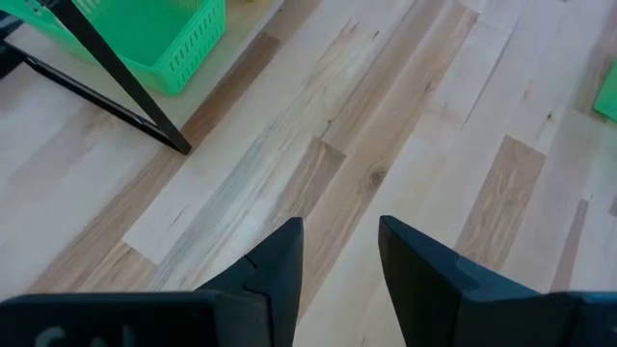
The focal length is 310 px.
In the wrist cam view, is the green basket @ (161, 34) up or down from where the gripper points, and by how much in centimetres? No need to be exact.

up: 9 cm

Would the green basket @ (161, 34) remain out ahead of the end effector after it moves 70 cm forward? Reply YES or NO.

NO

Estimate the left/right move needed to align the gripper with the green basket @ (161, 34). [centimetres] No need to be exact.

left: 17 cm

